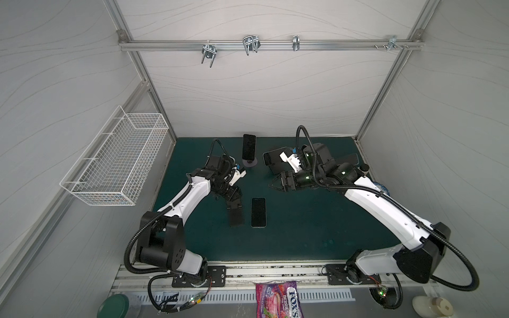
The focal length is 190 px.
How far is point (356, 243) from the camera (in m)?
0.83
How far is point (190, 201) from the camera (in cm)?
51.9
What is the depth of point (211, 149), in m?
0.73
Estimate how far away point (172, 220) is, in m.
0.44
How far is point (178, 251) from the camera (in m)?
0.45
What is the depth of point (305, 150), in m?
0.59
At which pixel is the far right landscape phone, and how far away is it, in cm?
(352, 159), 93.9 cm
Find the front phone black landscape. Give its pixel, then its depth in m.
(259, 206), 0.937 m
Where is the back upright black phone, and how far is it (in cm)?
(248, 151), 106.7 cm
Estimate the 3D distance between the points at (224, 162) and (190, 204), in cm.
26.4
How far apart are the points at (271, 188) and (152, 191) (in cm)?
72.9
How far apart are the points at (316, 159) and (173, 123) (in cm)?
94.9
